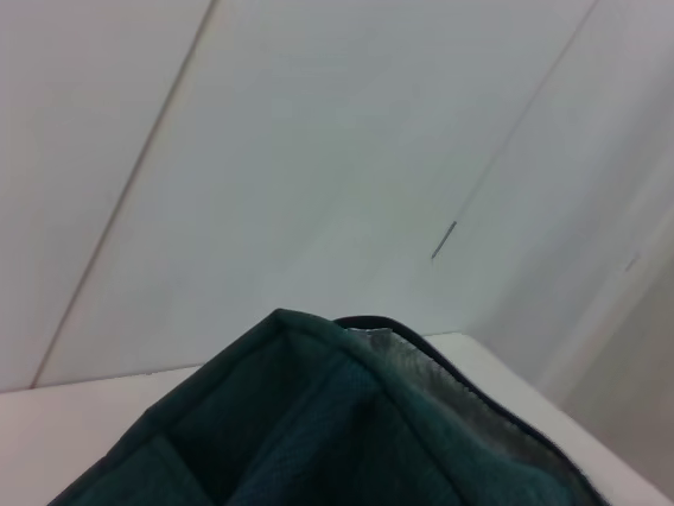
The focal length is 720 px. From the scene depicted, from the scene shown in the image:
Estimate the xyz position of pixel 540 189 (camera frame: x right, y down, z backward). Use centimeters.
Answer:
(22.1, -6.9, -78.7)

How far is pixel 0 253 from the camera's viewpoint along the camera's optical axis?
0.34 metres

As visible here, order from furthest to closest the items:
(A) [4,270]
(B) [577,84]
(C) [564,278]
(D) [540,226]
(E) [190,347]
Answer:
(C) [564,278] > (D) [540,226] > (B) [577,84] > (E) [190,347] > (A) [4,270]

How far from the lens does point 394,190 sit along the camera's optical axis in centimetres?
56.9

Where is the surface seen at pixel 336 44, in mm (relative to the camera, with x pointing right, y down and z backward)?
(0, -121, -420)

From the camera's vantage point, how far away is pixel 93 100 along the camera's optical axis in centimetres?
32.8

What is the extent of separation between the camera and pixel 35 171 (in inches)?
13.00

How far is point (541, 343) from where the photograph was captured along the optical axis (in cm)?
122.0

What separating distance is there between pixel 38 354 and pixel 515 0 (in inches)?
15.68

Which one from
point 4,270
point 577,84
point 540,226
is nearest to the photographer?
point 4,270

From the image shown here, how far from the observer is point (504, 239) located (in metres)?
0.81

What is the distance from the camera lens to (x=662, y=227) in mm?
1338

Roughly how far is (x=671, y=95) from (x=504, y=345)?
406 mm

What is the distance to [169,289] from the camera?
44.9 centimetres

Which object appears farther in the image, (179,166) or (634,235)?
(634,235)

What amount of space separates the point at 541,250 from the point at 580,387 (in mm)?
916

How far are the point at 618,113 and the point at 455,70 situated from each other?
1.212 ft

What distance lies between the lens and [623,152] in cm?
91.4

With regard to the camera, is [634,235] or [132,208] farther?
[634,235]

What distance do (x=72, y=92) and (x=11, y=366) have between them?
164 millimetres

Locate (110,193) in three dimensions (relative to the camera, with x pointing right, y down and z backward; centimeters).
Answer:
(-11.5, -3.0, -36.9)

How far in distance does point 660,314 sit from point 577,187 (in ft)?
2.95
